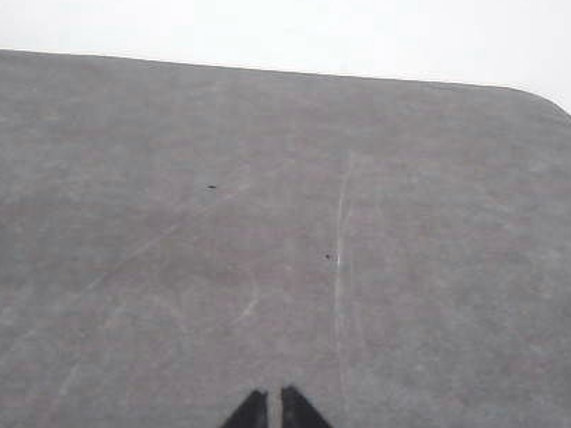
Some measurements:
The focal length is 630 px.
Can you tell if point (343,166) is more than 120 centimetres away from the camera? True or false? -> False
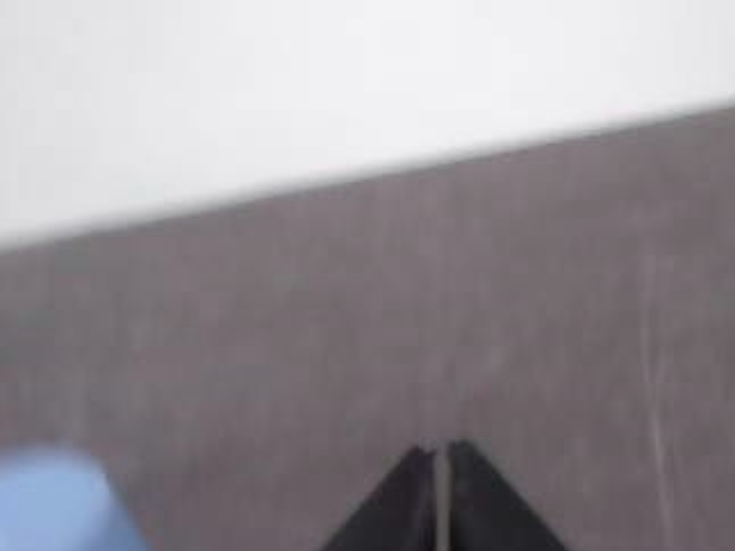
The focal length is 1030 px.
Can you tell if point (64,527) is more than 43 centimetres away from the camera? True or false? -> False
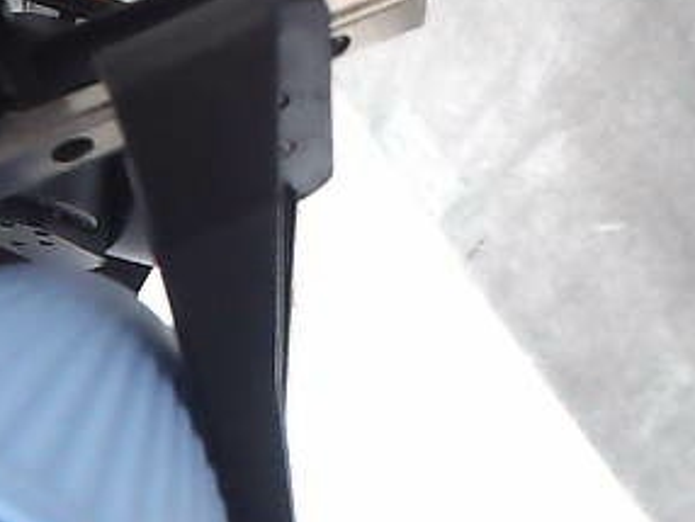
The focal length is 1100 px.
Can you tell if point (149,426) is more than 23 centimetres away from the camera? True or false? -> False
